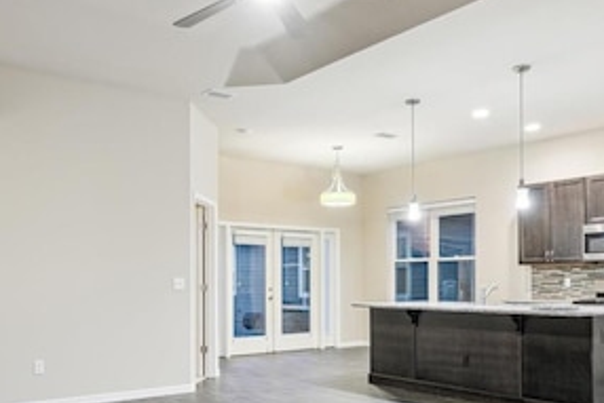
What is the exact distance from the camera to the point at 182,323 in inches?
250

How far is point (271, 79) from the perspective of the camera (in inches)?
242

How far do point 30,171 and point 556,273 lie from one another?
256 inches

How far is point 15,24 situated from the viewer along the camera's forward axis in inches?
192

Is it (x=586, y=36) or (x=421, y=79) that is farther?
(x=421, y=79)

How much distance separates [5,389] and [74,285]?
1.08 m

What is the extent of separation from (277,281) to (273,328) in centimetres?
75

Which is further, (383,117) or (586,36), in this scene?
(383,117)

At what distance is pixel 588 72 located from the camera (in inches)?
233

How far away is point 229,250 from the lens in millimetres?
9332

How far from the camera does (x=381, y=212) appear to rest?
10.8 metres

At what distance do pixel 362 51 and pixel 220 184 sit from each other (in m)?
4.59

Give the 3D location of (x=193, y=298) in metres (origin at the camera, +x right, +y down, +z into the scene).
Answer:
(-1.17, 1.06, 6.60)

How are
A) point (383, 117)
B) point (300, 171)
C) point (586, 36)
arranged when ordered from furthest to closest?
point (300, 171) > point (383, 117) > point (586, 36)

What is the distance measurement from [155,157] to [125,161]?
331 millimetres

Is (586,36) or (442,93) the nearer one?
(586,36)

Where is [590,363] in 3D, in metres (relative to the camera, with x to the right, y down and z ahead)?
(2.32, 1.32, 4.98)

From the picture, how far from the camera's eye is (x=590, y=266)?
803 centimetres

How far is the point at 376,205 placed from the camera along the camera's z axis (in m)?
10.9

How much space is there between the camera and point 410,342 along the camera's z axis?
6527 millimetres

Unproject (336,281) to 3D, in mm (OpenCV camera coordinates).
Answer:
(584, 1407, 10651)

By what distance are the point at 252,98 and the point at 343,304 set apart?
16.7 ft

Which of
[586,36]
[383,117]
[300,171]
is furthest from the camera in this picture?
[300,171]
